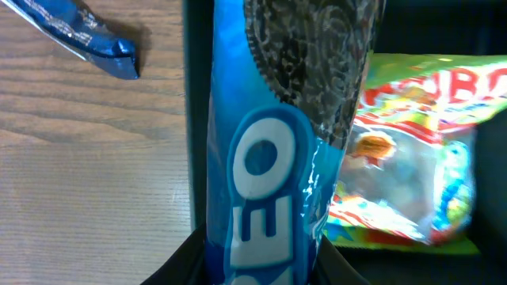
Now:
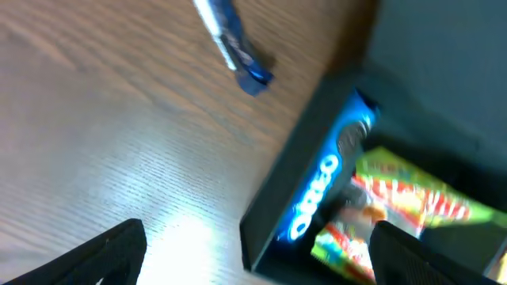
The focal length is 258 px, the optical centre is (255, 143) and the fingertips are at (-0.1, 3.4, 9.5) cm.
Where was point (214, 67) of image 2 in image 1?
[80, 69]
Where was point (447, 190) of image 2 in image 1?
[458, 62]
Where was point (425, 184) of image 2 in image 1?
[405, 73]
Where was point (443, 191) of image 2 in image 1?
[452, 68]
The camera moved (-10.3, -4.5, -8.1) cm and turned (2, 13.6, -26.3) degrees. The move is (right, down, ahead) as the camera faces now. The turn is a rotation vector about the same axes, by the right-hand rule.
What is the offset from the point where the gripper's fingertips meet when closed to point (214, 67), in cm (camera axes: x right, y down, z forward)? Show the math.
Match in image 1: (80, 69)
Lens distortion: small
Without the rotation = (80, 69) rotated by (-2, -13.6, 26.3) degrees = (42, -33)
Shift in x = 42 − 214 = -172 px
Pixels from centre = 42 − 255 = -213 px
Depth = (focal length × move right − pixels from centre × move ahead) / shift = (258 × (-10.3) − (-213) × (-8.1)) / (-172) = (-2657.4 − 1725.3) / (-172) = -4382.7 / (-172) = 25.5 cm
Right of the camera = (x − centre x) × depth / focal length = (214 − 255) × 25.5 / 258 = -4.1 cm
Down from the camera = (y − centre y) × depth / focal length = (67 − 143) × 25.5 / 258 = -7.5 cm
Offset = (right, down, depth) − fingertips = (-4.1, -7.5, 25.5) − (-0.1, 3.4, 9.5) = (-4.0, -10.9, 16.0) cm
Is that point where the fingertips would close? no
